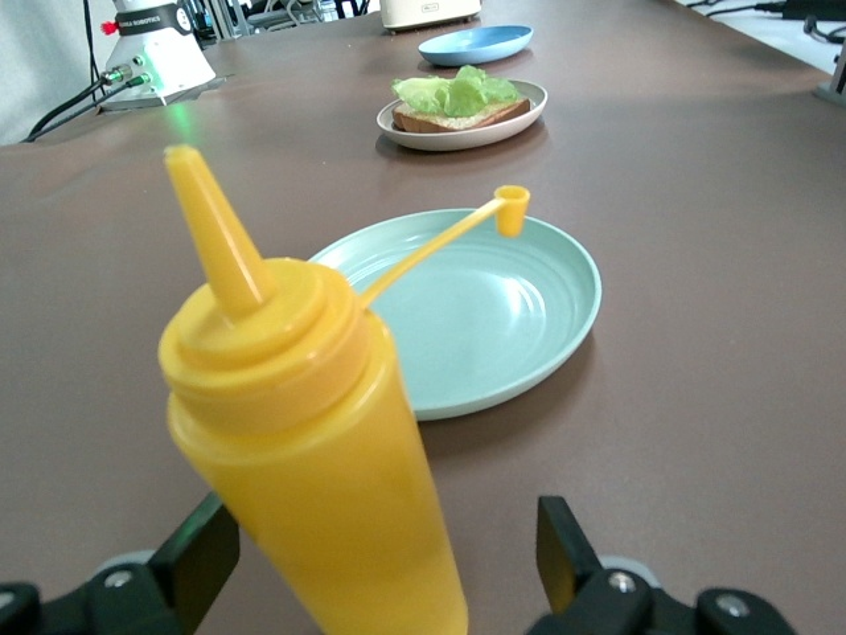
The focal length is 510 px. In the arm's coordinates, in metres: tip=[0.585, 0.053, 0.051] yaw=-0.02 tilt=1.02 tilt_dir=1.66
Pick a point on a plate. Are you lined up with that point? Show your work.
Plate: pixel (485, 318)
Going straight down, the gripper lands at: (423, 584)
Offset right in the image: about 0.041 m
Offset up in the image: about 0.154 m
Image right, in the arm's axes = (cos(yaw), sin(yaw)) = (cos(-0.02), sin(-0.02)) = (1.000, -0.020)
Image up, in the arm's axes = (-sin(yaw), cos(yaw)) = (0.020, 1.000)
Move = offset right * image right + offset up * image up = 0.041 * (1.000, -0.020) + 0.154 * (0.020, 1.000) = (0.044, 0.153) m
Target = tip + move = (0.585, 0.053) + (0.044, 0.153) = (0.629, 0.206) m
Length of the move = sqrt(0.044^2 + 0.153^2) = 0.159 m
Lined up (within 0.02 m)? 0.159 >= 0.02, so no
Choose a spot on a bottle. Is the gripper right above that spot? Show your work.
Bottle: pixel (292, 417)
Going straight down, the gripper lands at: (423, 584)
Offset right in the image: about 0.003 m
Offset up in the image: about -0.034 m (as if seen from straight overhead; perspective puts the point's pixel above the landing spot)
Image right, in the arm's axes = (cos(yaw), sin(yaw)) = (cos(-0.02), sin(-0.02)) = (1.000, -0.020)
Image up, in the arm's axes = (-sin(yaw), cos(yaw)) = (0.020, 1.000)
Move = offset right * image right + offset up * image up = 0.003 * (1.000, -0.020) + (-0.034) * (0.020, 1.000) = (0.002, -0.034) m
Target = tip + move = (0.585, 0.053) + (0.002, -0.034) = (0.587, 0.019) m
Length of the move = sqrt(0.002^2 + (-0.034)^2) = 0.034 m
Lined up (within 0.02 m)? 0.034 >= 0.02, so no
